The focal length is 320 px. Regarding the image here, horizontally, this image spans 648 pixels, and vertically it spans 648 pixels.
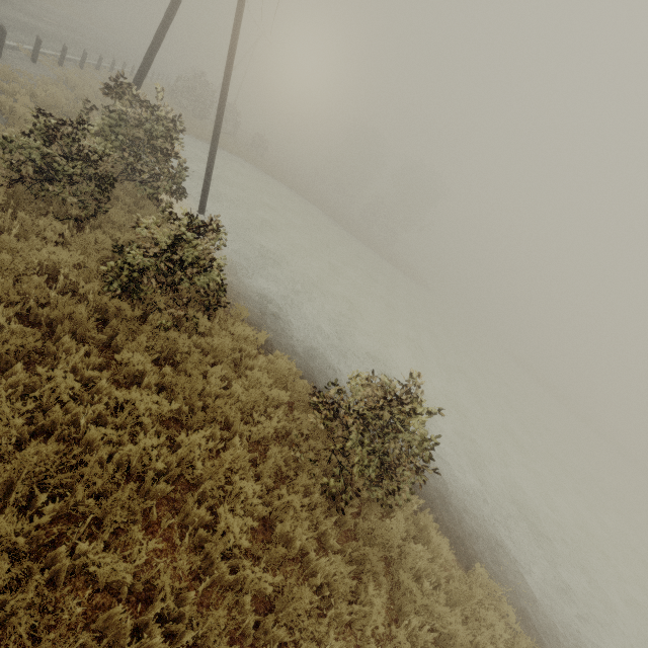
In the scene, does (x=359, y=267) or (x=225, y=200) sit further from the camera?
(x=359, y=267)

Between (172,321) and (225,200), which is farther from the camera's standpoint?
(225,200)

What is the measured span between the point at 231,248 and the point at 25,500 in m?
10.6

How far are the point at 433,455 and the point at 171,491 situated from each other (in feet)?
27.2

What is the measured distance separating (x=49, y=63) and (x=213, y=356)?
61.1 feet

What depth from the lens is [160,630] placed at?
306 centimetres

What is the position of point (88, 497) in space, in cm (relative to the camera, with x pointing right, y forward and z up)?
(-267, 367, -197)

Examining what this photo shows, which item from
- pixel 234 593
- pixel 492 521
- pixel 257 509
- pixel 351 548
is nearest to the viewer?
pixel 234 593

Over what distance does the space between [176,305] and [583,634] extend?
12748 millimetres

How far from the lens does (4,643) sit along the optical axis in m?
2.62

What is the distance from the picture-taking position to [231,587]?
3994 millimetres

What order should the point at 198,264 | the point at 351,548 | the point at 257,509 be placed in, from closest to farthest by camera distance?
the point at 257,509 → the point at 351,548 → the point at 198,264

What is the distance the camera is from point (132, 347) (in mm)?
5453

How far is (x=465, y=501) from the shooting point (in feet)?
30.5

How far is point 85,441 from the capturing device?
4094mm

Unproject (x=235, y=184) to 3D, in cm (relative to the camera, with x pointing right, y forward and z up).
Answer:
(-615, 2248, 966)

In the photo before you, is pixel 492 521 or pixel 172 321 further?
pixel 492 521

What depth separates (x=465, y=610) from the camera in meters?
5.50

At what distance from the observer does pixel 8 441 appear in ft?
11.8
